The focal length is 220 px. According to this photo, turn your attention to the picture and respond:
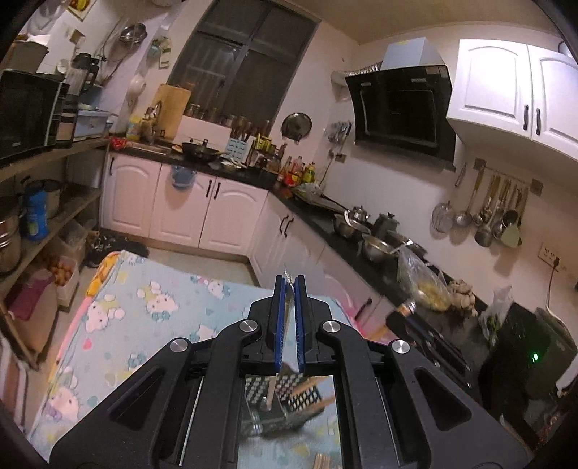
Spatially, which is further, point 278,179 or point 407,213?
point 278,179

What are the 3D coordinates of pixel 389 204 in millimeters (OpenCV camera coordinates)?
(663, -173, 1352)

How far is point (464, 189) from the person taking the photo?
2.950 ft

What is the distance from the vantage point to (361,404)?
4.1 cm

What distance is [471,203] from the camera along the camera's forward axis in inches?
33.54

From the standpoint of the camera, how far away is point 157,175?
1.291 m

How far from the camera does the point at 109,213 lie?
1.234 m

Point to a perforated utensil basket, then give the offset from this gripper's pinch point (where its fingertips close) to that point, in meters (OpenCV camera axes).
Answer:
(305,397), offset (0.027, 0.227, 0.146)

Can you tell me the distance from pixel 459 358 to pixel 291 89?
7.611 feet

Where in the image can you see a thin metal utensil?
(269, 391)

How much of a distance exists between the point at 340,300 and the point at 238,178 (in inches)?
43.88

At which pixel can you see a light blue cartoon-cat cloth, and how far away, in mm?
(152, 310), 424 mm

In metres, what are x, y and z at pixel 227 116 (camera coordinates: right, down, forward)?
(-0.575, -1.071, 1.850)

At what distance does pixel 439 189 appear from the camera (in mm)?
1046

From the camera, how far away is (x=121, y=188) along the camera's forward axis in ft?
3.961

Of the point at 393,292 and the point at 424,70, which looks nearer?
the point at 393,292

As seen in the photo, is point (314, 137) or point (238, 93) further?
point (314, 137)

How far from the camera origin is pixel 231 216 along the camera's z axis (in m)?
1.635

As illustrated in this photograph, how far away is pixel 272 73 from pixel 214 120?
768mm

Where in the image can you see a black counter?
(361,245)

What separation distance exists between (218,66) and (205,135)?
756mm
